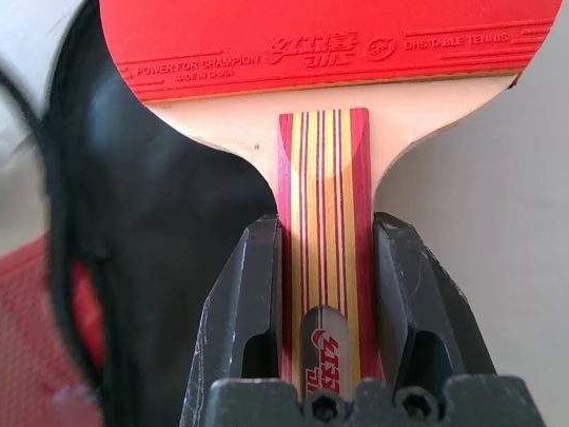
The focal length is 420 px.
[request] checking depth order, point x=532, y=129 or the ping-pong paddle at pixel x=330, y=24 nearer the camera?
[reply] the ping-pong paddle at pixel x=330, y=24
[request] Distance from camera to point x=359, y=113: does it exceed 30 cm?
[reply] nope
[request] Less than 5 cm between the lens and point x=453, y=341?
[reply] nope
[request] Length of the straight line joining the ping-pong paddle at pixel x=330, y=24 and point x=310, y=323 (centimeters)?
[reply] around 8.3 cm
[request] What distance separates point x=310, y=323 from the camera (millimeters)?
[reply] around 107 mm
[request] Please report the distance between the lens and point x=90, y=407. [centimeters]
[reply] around 18.9 cm
